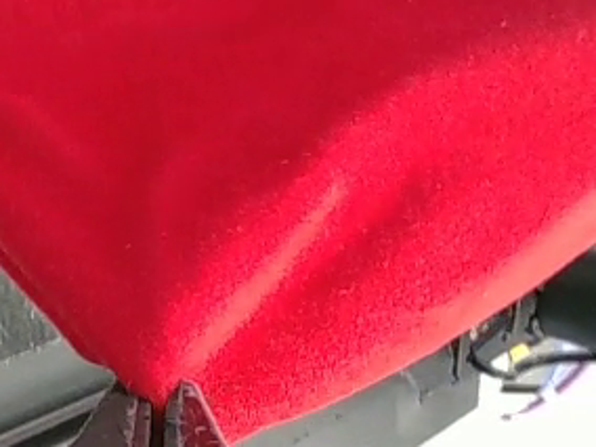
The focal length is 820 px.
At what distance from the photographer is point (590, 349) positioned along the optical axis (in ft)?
1.78

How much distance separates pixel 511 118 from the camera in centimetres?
20.4

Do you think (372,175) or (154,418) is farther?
(372,175)

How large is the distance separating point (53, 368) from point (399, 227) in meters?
0.18

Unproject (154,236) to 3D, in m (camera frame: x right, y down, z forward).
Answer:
(-0.027, 0.002, 0.150)

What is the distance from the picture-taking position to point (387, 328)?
16.9 centimetres

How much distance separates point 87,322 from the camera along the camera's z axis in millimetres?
135

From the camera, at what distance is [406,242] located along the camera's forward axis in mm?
176

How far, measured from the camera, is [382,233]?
174mm

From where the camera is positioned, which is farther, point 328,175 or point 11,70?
point 11,70

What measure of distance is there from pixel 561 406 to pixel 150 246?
1.932 ft

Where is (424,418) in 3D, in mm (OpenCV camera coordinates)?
(78, 122, 518)

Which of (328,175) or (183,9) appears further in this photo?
(183,9)

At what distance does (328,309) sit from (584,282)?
41.4 centimetres

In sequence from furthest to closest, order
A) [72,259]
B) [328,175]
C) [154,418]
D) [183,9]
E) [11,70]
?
1. [183,9]
2. [11,70]
3. [328,175]
4. [72,259]
5. [154,418]

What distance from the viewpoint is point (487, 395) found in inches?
22.49

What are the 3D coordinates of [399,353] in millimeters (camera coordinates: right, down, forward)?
(21, 27, 174)

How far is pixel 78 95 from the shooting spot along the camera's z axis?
0.628ft

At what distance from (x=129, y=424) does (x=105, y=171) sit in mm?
72

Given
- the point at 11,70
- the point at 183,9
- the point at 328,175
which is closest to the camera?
the point at 328,175

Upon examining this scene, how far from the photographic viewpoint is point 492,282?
19.3 cm

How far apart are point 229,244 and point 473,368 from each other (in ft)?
1.39

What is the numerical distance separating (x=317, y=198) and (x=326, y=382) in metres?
0.04
